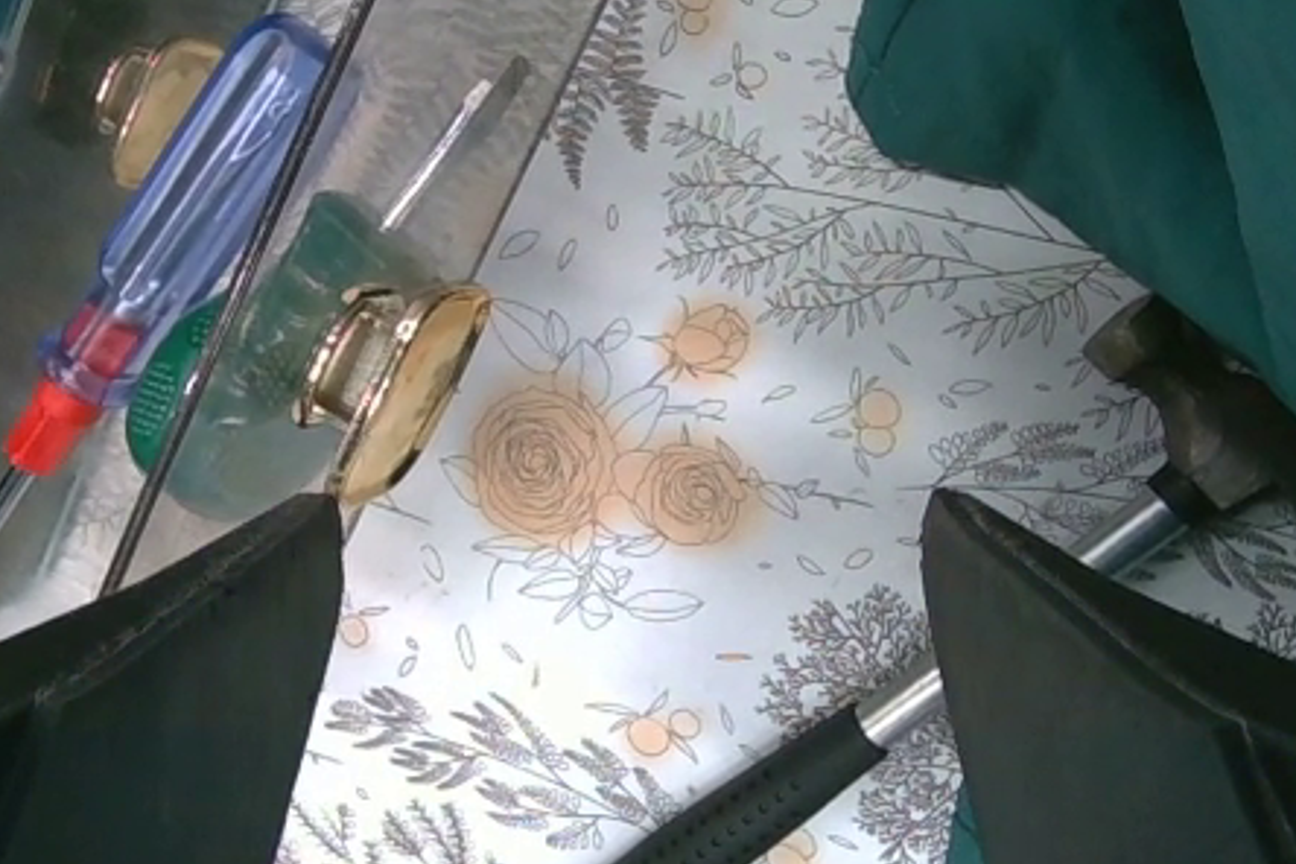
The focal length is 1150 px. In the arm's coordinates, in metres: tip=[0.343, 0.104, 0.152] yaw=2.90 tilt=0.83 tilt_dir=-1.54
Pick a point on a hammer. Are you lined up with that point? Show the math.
Hammer: at (1239, 445)
Where the gripper would land if lowered straight down: (796, 406)
Gap right in the picture ≈ 0.097 m
Gap up in the picture ≈ -0.003 m
Picture right, in the arm's axes = (cos(yaw), sin(yaw)) = (cos(2.90), sin(2.90)) = (-0.971, 0.239)
Picture up, in the arm's axes = (-sin(yaw), cos(yaw)) = (-0.239, -0.971)
Move = gap right · picture right + gap up · picture up = 0.097 · (-0.971, 0.239) + (-0.003) · (-0.239, -0.971) = (-0.093, 0.026) m
New position = tip + move = (0.343, 0.104) + (-0.093, 0.026) = (0.250, 0.130) m
Distance to move = √((-0.093)² + 0.026²) = 0.097 m
Lined up (within 0.02 m)? 0.097 ≥ 0.02, so no
